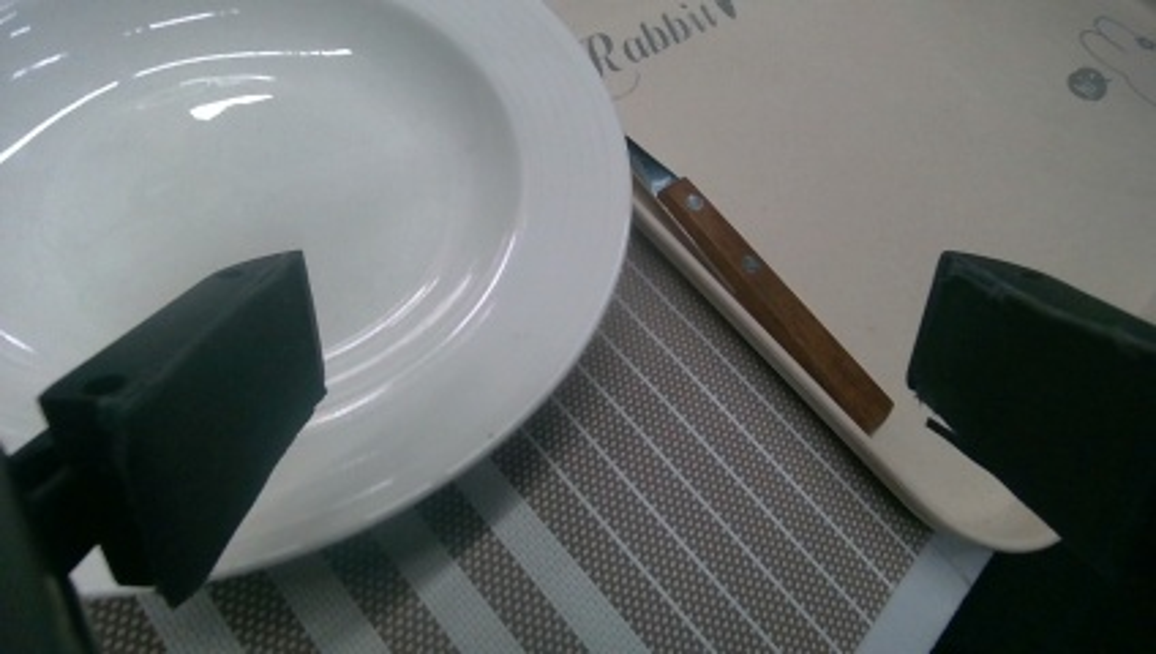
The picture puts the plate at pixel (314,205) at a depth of 175 millimetres.
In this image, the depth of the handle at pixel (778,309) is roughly 181 millimetres.
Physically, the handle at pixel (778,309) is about 98 millimetres in length.
